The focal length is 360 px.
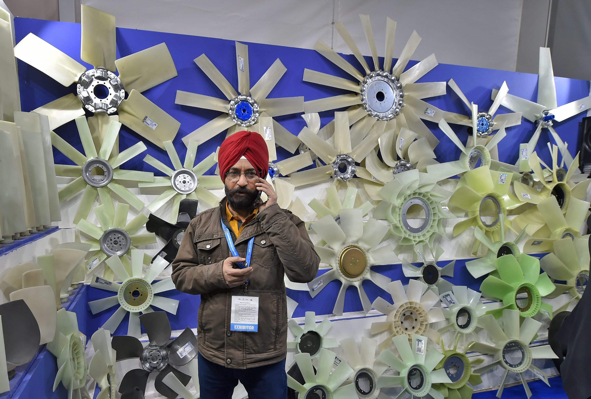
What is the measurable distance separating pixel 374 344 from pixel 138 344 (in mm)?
1502

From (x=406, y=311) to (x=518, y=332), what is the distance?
3.30 ft

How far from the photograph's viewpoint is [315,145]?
8.42ft

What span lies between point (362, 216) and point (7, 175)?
197 centimetres

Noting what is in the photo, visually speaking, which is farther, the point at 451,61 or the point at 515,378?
the point at 451,61

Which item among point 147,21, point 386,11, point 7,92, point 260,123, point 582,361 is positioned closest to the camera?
point 582,361

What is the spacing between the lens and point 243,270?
134 cm

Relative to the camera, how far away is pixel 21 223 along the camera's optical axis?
1.38 metres

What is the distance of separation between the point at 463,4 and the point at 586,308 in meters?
3.96

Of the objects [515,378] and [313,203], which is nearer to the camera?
[313,203]

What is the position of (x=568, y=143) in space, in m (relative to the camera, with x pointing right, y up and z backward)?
(2.68, 0.55, -3.57)

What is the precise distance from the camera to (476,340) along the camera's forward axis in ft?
10.2

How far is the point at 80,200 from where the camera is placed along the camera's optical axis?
7.11 feet

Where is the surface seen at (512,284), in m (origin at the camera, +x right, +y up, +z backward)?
(1.77, -0.70, -2.97)

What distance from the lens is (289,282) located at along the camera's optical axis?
7.94 feet

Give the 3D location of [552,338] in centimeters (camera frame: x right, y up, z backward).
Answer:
(223, -120, -316)

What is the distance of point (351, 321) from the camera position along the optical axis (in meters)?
2.67

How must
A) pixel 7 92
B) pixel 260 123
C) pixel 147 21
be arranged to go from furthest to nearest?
pixel 147 21 → pixel 260 123 → pixel 7 92

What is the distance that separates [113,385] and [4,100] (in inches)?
59.7

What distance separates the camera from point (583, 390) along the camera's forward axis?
1129 millimetres

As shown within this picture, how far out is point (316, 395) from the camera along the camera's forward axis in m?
2.36

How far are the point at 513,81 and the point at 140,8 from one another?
10.9 feet

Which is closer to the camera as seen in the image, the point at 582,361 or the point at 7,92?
the point at 582,361
